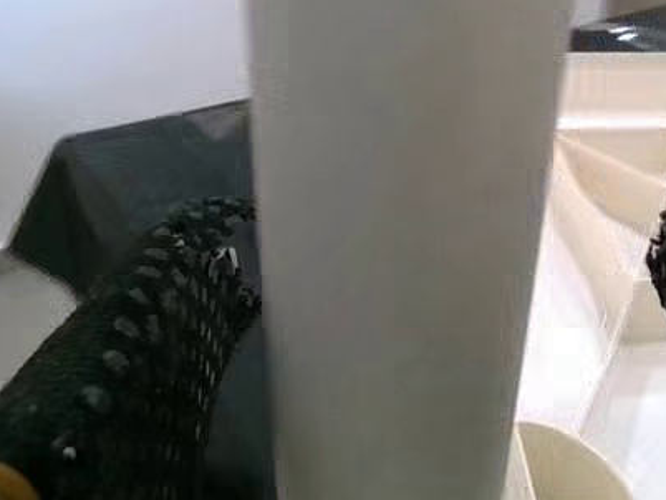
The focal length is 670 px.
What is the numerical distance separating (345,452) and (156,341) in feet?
0.082

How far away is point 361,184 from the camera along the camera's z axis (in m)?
0.061

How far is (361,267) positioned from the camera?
0.217 feet

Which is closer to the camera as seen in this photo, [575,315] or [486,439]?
[486,439]

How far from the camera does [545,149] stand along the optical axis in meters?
0.064

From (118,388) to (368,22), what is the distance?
41 mm

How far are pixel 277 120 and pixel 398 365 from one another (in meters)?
0.029

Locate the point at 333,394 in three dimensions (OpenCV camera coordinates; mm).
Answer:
(0, 16, 76)

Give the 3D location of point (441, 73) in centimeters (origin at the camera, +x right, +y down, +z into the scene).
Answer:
(0.9, -1.5, 5.4)

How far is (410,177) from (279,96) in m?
0.015

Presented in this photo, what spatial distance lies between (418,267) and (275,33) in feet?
0.084

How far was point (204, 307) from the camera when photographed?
0.083 m

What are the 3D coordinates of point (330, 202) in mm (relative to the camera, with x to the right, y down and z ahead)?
(0, -5, 64)

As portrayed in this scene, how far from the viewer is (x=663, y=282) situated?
92 mm

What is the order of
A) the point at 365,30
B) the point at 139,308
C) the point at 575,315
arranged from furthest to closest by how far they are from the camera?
the point at 575,315 → the point at 139,308 → the point at 365,30

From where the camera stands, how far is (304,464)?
3.32 inches

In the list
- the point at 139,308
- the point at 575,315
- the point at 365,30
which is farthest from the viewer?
the point at 575,315

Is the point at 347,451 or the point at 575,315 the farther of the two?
the point at 575,315

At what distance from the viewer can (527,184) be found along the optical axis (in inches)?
2.50

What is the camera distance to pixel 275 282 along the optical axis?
73 mm

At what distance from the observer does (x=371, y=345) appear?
7.1cm

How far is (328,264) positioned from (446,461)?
3.0 cm
